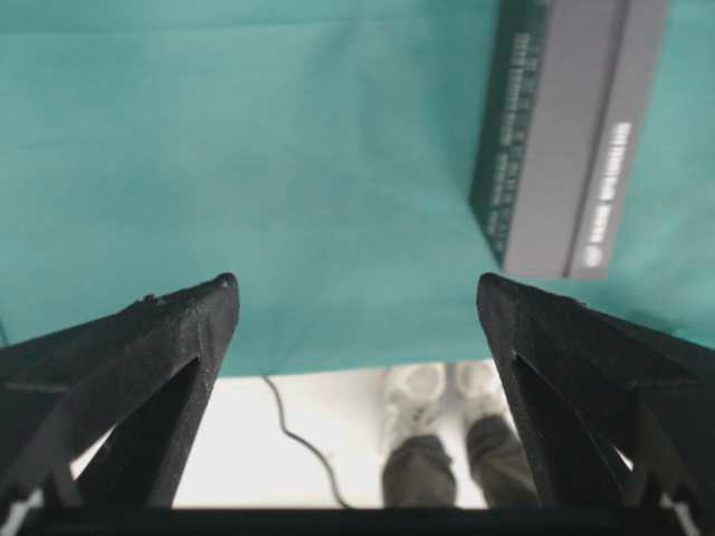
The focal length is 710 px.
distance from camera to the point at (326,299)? Looks like 47.0 cm.
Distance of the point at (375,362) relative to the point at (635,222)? I'd say 19.5 cm.
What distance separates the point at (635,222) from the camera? Around 45.7 cm.
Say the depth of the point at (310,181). The camera is 43.0 cm from the point at (310,181).
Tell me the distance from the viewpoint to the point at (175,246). It's roughly 44.7 cm from the lens.
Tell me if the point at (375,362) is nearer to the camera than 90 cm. yes
